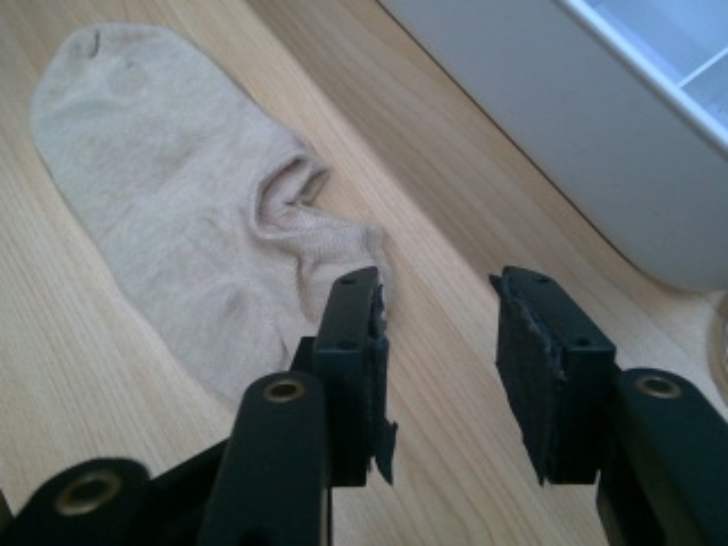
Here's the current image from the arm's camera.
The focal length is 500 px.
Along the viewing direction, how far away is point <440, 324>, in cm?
17.4 cm.
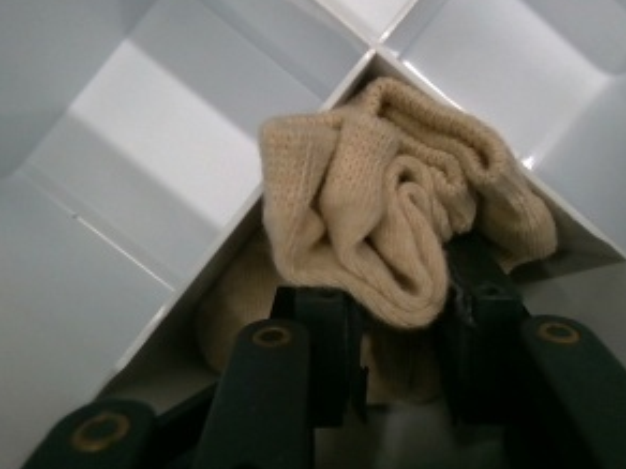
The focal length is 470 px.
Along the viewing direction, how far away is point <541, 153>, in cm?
13.1 cm.
